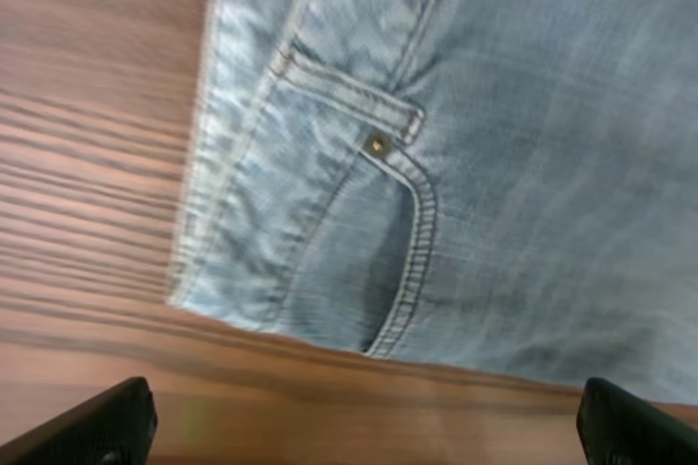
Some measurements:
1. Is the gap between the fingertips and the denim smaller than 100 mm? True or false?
false
